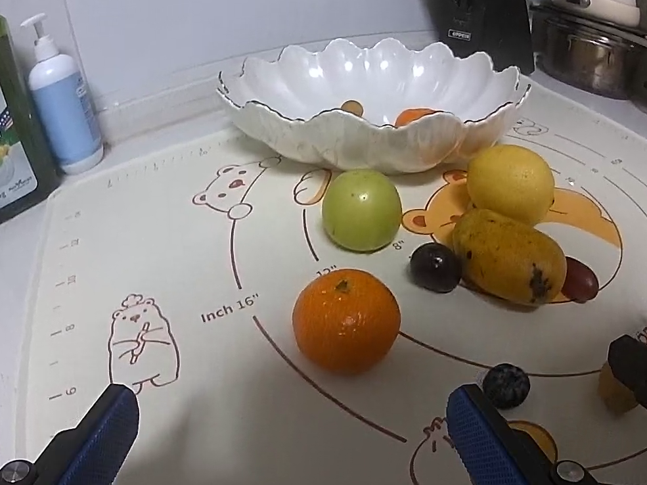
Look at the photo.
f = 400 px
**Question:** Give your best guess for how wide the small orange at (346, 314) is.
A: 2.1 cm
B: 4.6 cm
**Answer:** B

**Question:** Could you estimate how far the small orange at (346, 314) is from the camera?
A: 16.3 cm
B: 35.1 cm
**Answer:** A

